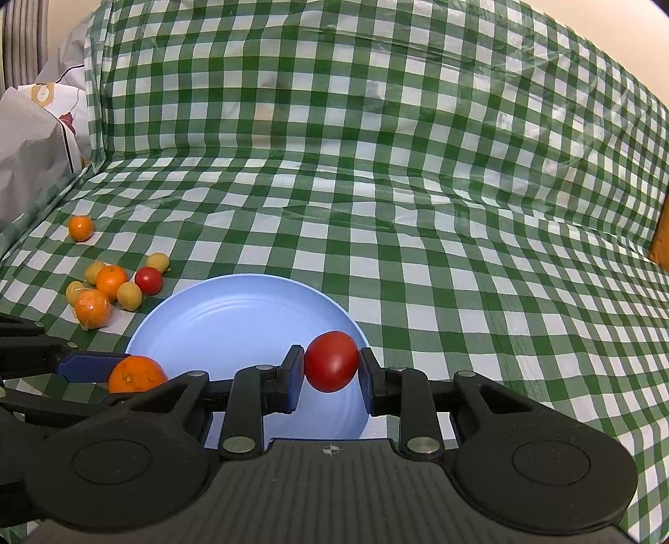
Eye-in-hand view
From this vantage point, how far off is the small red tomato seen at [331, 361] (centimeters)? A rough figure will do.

13 centimeters.

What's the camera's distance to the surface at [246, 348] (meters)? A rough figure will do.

0.25 meters.

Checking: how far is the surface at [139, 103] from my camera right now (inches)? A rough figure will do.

17 inches.

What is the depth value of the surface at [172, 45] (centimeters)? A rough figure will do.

38 centimeters.

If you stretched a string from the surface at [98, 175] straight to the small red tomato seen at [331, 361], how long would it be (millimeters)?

577 millimeters.

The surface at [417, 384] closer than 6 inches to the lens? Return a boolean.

True

